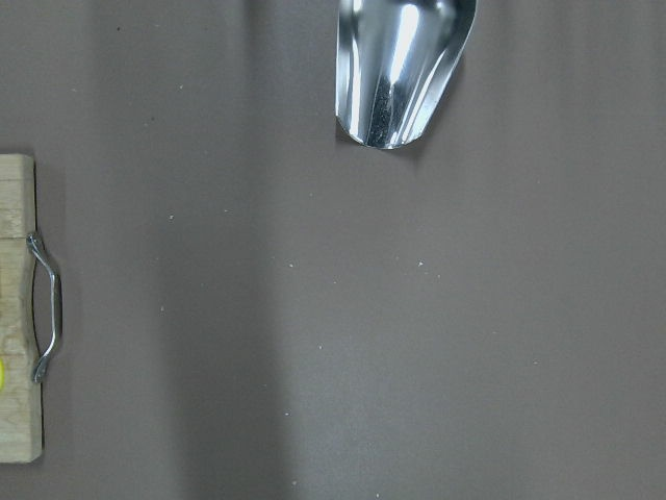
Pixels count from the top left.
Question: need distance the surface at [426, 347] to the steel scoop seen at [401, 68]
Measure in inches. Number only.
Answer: 8

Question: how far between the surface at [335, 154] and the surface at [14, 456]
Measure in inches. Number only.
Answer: 14

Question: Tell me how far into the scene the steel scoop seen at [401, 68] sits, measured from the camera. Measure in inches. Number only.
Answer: 14

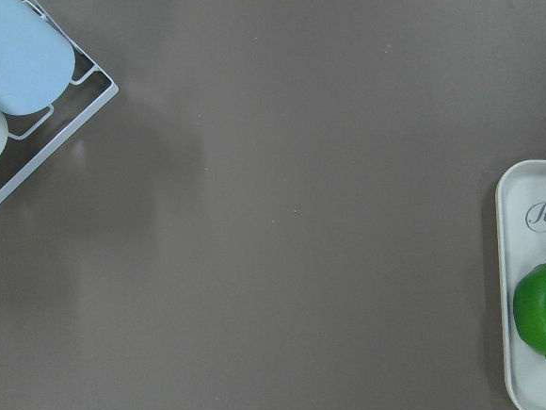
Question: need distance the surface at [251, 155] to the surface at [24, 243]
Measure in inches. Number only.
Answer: 9

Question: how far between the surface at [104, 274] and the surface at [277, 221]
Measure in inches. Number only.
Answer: 6

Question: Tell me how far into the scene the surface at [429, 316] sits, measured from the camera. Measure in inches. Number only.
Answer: 15

